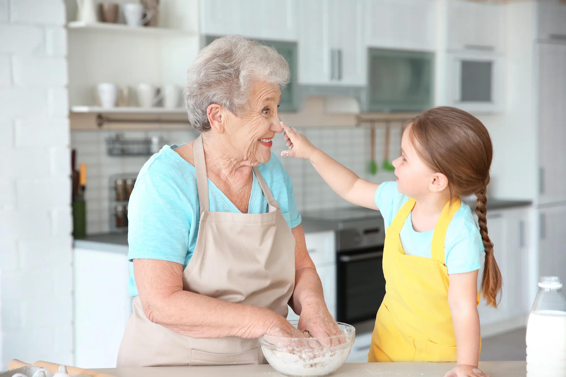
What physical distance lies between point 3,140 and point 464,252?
6.69 feet

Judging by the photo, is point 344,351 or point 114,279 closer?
point 344,351

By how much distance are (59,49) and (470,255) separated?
2110mm

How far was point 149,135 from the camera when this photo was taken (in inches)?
138

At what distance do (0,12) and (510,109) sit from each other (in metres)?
3.55

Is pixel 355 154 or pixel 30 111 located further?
pixel 355 154

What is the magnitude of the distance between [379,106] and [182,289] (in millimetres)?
2868

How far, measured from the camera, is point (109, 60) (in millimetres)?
3314

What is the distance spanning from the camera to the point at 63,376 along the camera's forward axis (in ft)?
3.85

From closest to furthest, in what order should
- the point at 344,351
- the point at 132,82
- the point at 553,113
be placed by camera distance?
the point at 344,351
the point at 132,82
the point at 553,113

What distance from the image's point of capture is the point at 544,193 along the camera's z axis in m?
4.77

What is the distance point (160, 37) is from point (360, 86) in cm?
125

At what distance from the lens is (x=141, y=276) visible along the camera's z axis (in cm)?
145

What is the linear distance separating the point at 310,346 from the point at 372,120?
3.36 m

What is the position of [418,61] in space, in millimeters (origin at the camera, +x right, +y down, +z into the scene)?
(893, -837, 4367)

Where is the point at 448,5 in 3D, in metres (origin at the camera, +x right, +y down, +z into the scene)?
(1.12, -1.23, 4.46)

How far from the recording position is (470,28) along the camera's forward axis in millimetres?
4660

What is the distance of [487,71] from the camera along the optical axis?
15.7ft

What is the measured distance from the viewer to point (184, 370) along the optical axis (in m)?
1.43

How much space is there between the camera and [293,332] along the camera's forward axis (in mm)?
1436

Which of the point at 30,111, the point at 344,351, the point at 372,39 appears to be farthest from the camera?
the point at 372,39

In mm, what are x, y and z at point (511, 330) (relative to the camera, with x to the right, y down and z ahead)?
(1648, 1022, 4773)

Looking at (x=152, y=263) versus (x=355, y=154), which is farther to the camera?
(x=355, y=154)
